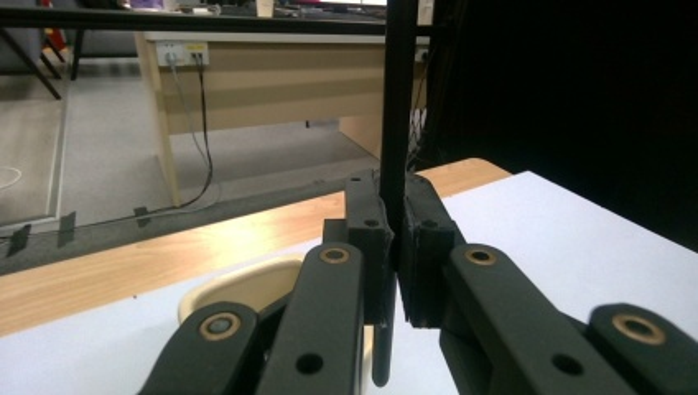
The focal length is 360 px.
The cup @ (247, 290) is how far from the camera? 205 mm
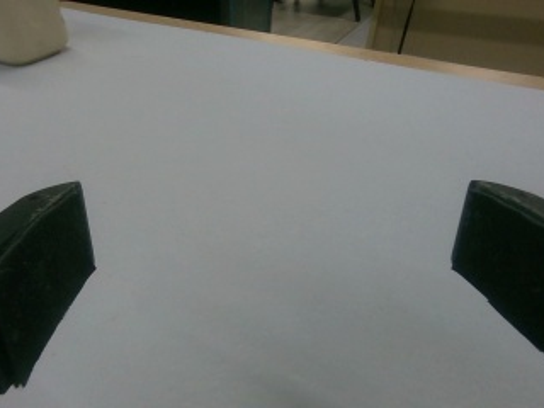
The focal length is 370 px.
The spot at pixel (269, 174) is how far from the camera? 237 mm
